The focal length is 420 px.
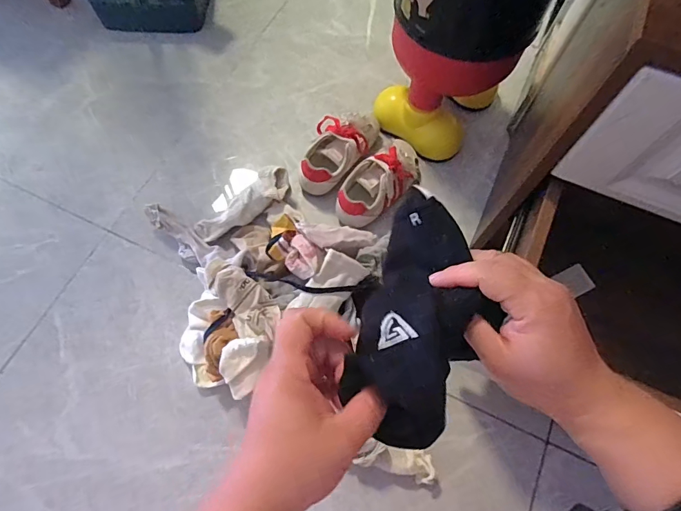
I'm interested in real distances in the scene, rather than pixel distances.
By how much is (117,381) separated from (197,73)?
647mm

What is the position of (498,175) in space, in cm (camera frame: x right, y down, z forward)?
(31.2, -15.7, 82.6)

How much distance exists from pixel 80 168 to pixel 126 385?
43.5 centimetres

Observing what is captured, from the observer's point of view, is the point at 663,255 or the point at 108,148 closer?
the point at 663,255

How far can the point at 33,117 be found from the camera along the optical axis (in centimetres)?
84.6

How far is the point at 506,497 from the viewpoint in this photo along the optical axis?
60.9cm

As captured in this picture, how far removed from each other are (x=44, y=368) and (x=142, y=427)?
0.187m

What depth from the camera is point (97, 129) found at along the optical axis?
83.4 centimetres

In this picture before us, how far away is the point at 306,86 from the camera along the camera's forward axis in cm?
90.3

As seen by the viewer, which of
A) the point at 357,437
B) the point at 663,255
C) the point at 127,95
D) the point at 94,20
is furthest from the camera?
the point at 94,20

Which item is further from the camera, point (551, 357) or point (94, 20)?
point (94, 20)

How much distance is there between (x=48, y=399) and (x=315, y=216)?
20.57 inches

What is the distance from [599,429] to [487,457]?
0.431 m

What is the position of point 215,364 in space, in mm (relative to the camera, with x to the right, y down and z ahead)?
(-178, 155, 588)

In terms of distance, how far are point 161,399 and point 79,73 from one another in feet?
2.405

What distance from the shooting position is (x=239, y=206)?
731mm

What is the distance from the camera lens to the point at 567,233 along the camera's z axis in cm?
62.5

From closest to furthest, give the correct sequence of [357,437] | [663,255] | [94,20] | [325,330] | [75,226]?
[357,437]
[325,330]
[663,255]
[75,226]
[94,20]

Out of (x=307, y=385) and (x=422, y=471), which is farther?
(x=422, y=471)

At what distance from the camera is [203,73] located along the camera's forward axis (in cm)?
90.5

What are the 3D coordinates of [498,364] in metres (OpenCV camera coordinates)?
(0.104, 0.072, 0.278)

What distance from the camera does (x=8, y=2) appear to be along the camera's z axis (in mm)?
993

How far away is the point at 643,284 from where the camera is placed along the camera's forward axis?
23.44 inches
